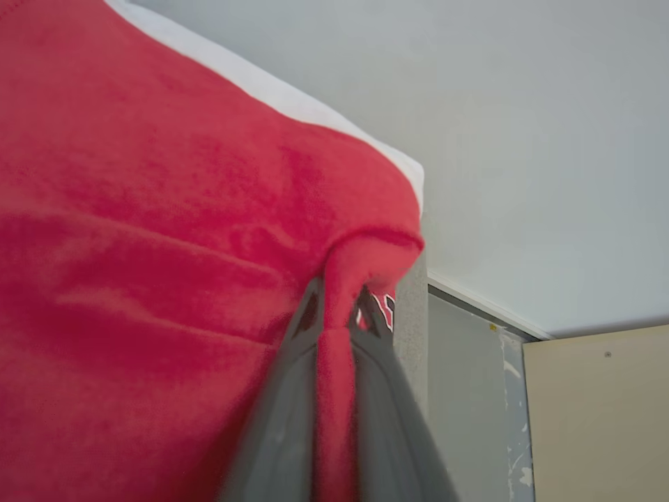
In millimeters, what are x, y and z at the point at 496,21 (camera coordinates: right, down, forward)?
(138, -196, 298)

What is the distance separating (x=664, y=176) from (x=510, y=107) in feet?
0.676

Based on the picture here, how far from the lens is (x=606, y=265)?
0.510m

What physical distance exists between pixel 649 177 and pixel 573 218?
0.092 metres

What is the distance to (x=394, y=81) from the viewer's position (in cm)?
35.7

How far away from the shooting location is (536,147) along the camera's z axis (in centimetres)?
38.3

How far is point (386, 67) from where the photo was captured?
0.349m

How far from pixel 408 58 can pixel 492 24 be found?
76 mm

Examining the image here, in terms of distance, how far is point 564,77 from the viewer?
0.322 m

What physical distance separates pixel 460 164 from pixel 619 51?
0.572 ft

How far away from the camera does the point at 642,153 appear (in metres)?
0.361

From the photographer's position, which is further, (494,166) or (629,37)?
(494,166)

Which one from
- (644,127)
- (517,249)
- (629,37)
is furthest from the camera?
(517,249)

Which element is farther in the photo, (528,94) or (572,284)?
(572,284)

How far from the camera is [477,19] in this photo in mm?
301

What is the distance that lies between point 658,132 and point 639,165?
4.3 centimetres

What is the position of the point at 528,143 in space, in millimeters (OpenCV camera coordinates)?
(216, -119, 383)

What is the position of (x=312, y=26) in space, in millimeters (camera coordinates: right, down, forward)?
(-20, -206, 332)

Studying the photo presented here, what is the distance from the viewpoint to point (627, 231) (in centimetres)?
45.1

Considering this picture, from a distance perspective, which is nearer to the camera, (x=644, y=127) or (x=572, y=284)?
(x=644, y=127)

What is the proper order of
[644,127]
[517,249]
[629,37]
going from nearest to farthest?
[629,37]
[644,127]
[517,249]

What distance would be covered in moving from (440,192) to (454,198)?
0.022 meters

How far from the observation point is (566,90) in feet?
1.084
